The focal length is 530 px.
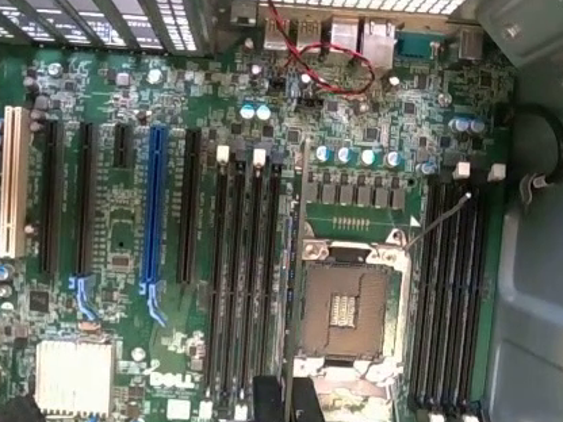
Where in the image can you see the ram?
[290, 318]

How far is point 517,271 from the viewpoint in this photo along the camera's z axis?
0.314 metres

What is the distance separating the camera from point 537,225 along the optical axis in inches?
11.79

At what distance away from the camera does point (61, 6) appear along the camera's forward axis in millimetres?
244

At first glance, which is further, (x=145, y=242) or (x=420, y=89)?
(x=420, y=89)

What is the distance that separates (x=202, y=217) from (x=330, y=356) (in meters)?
0.114

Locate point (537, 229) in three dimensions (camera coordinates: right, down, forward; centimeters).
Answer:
(13.9, 1.0, 29.9)

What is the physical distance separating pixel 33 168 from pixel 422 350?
258mm

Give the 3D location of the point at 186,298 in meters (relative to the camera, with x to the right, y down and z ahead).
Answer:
(-0.057, 0.053, 0.314)

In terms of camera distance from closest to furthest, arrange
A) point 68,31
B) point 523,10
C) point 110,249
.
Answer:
point 523,10 < point 68,31 < point 110,249

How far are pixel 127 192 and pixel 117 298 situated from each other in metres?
0.064

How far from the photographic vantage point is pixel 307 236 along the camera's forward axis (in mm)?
319

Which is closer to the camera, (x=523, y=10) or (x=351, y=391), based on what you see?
(x=523, y=10)

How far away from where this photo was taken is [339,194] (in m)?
0.316

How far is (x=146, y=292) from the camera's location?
29.9 centimetres

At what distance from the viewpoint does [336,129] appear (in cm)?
32.1

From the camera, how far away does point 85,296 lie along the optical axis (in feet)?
0.977

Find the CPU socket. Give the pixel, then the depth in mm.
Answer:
(343, 303), 320 mm

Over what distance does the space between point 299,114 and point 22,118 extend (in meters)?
0.158
